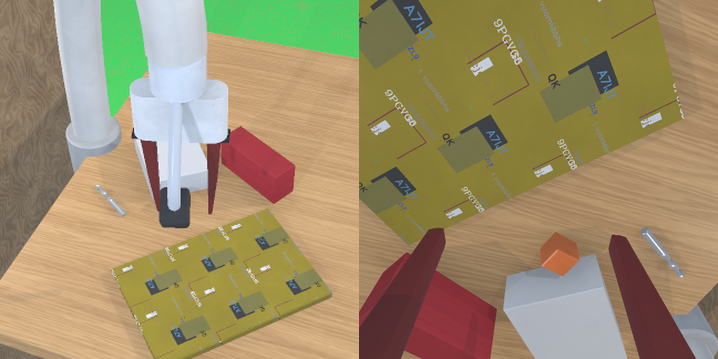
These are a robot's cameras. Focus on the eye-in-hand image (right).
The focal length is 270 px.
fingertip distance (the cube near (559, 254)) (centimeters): 13.9
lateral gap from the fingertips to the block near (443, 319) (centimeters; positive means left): +8.1
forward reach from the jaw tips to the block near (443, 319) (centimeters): 7.1
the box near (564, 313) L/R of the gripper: right
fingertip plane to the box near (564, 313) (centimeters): 7.4
